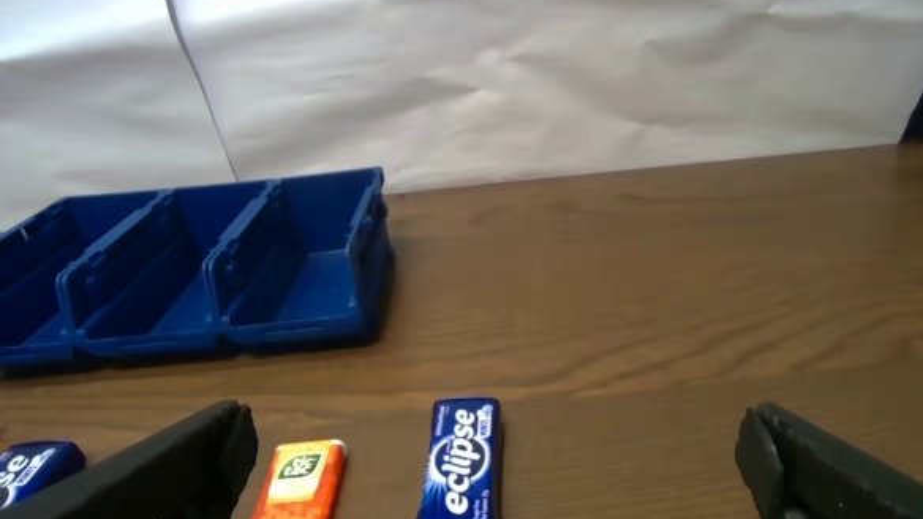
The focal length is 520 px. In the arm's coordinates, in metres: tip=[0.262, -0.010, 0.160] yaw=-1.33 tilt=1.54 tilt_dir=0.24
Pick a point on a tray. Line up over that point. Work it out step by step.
Tray: at (207, 271)
Where the gripper would land: below the picture
Gap right in the picture ≈ -0.212 m
Gap up in the picture ≈ 0.216 m
Picture right, in the arm's axes = (cos(yaw), sin(yaw)) = (cos(-1.33), sin(-1.33)) = (0.238, -0.971)
Picture up, in the arm's axes = (-sin(yaw), cos(yaw)) = (0.971, 0.238)
Move = gap right * picture right + gap up * picture up = -0.212 * (0.238, -0.971) + 0.216 * (0.971, 0.238) = (0.159, 0.257) m
New position = tip + move = (0.262, -0.010) + (0.159, 0.257) = (0.421, 0.247) m
Length of the move = sqrt(0.159^2 + 0.257^2) = 0.302 m
Lined up to begin with (within 0.02 m)? 0.302 >= 0.02, so no
